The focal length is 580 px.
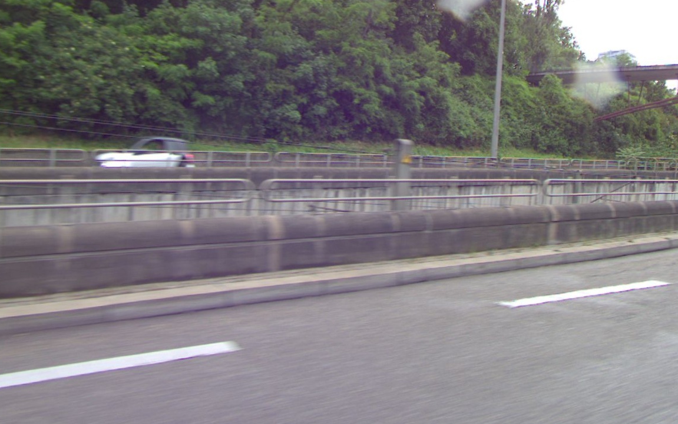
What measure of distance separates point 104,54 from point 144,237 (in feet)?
61.8

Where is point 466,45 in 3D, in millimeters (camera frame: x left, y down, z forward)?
(-9672, -12200, 43451)

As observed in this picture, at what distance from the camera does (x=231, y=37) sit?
83.2 feet

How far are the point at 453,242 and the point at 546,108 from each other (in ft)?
123

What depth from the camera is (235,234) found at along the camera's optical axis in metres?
6.38

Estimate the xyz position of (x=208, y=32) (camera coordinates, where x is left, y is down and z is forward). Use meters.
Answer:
(5.74, -7.58, 24.91)

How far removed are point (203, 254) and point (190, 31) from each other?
21.8 m

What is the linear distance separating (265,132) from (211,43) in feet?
17.0

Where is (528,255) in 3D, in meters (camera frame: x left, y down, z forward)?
(-2.76, 0.60, 8.62)

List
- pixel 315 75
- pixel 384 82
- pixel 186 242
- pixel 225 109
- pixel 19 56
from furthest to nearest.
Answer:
pixel 384 82 → pixel 315 75 → pixel 225 109 → pixel 19 56 → pixel 186 242

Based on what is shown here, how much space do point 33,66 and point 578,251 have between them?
20686 millimetres

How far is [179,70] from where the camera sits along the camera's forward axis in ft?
78.9

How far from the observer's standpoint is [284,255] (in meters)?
6.82

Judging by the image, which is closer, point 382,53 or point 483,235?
point 483,235

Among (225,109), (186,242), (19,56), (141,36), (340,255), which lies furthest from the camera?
(225,109)

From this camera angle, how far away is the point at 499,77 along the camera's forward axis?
1697 inches

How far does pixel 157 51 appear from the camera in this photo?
924 inches

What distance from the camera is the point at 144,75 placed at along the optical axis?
24.0 meters

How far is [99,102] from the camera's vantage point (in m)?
23.6

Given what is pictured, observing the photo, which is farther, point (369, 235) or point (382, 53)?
point (382, 53)

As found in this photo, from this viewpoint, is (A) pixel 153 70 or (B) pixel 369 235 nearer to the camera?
(B) pixel 369 235

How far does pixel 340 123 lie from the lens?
31342 millimetres

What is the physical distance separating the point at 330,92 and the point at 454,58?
1832 centimetres
